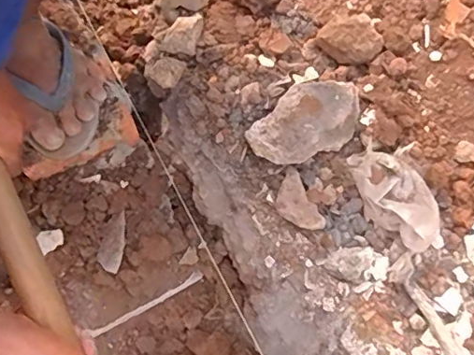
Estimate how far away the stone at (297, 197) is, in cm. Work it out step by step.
Opposite edges: (287, 168), (322, 229)
True span ~ 8.3 cm
Span in the image = sqrt((322 - 287)**2 + (229 - 168)**2) = 70 px
Focal length ~ 540 px
Depth = focal length * true span / span in the image = 540 * 8.3 / 70 = 64.0 cm
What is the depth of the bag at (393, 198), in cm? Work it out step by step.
Opposite edges: (367, 146), (431, 246)
True span ~ 13.6 cm
Span in the image = sqrt((431 - 367)**2 + (246 - 146)**2) = 119 px
Depth = focal length * true span / span in the image = 540 * 13.6 / 119 = 61.7 cm
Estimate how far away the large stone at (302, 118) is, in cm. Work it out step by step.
Opposite edges: (245, 140), (359, 100)
True span ~ 14.4 cm
Span in the image = sqrt((359 - 245)**2 + (140 - 100)**2) = 121 px
Depth = focal length * true span / span in the image = 540 * 14.4 / 121 = 64.3 cm
